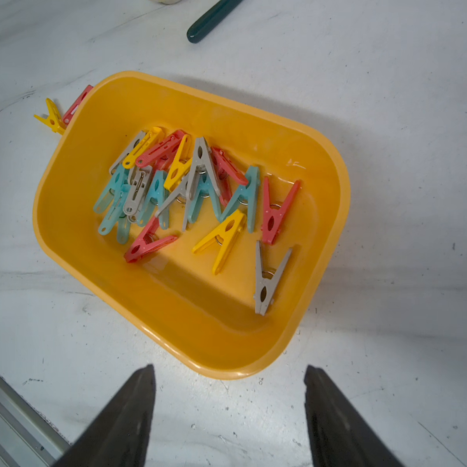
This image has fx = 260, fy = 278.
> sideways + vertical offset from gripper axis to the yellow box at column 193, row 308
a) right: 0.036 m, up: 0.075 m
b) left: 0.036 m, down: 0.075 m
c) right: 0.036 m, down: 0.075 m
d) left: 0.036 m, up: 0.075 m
b
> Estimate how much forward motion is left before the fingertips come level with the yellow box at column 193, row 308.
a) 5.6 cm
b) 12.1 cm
b
